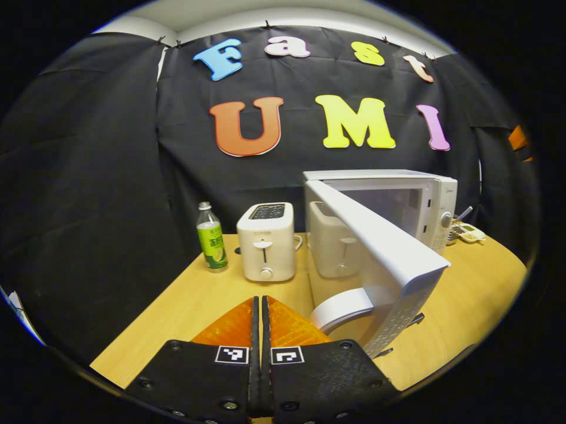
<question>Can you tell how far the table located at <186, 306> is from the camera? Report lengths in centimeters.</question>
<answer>30.8 cm</answer>
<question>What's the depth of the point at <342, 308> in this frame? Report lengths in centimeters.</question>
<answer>10.9 cm</answer>
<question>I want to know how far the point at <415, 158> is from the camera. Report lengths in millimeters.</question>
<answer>691 mm</answer>
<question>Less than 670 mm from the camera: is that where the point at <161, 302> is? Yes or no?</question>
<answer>yes</answer>
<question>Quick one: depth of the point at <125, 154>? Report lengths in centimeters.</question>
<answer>48.5 cm</answer>
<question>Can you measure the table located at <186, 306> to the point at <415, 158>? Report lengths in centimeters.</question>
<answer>104.3 cm</answer>
